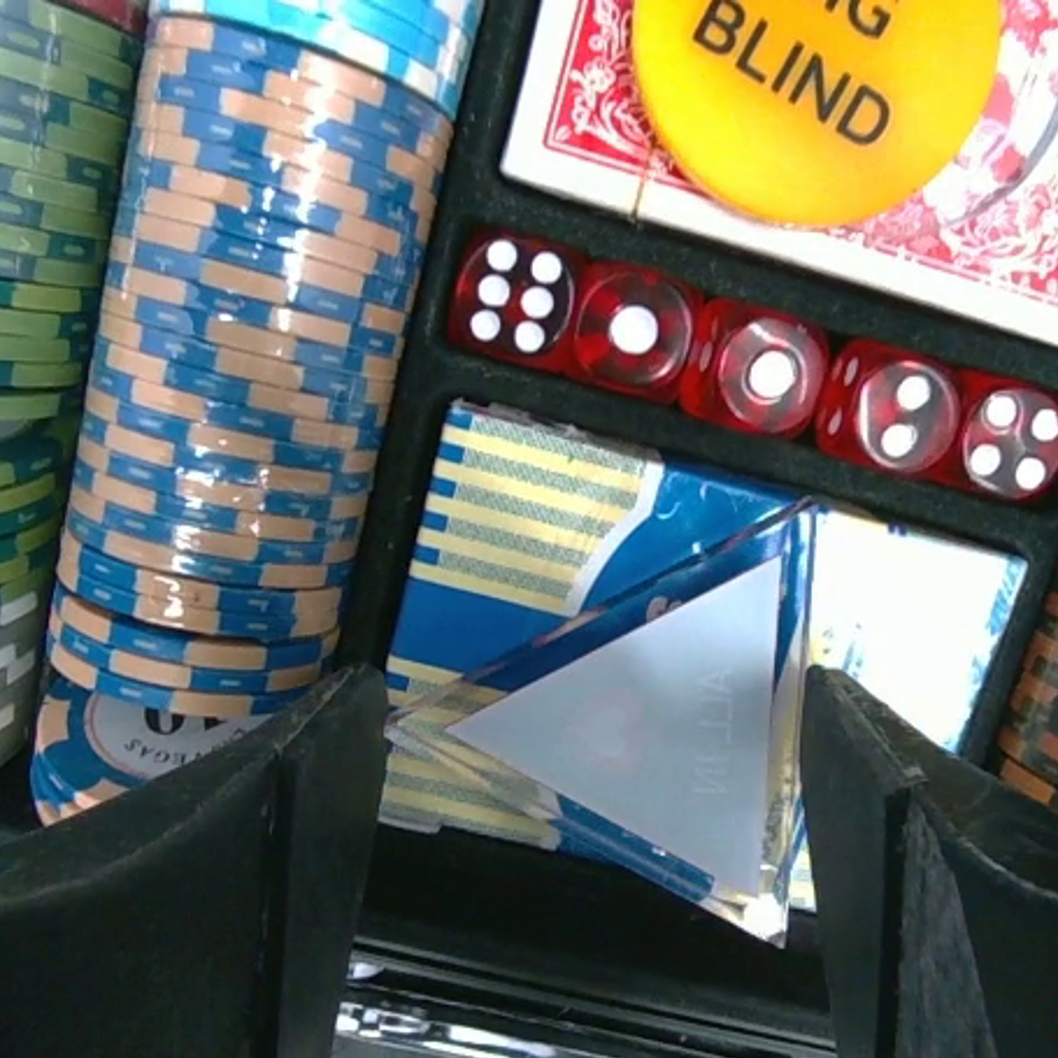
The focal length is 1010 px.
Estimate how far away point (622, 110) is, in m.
0.140
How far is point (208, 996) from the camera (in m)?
0.085
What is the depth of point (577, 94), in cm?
14.0
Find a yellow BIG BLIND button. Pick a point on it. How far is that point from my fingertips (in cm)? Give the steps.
Where the fingertips would meet: at (592, 688), depth ≈ 14.9 cm
Yellow BIG BLIND button: at (812, 94), depth ≈ 13.2 cm
Forward = object depth − fingertip depth = 13.2 − 14.9 = -1.7 cm
Right of the fingertips ≈ 3.0 cm
Down from the fingertips ≈ -8.0 cm
Total distance = √(forward² + right² + down²) = √((-1.7)² + 3.0² + (-8.0)²) = 8.7 cm
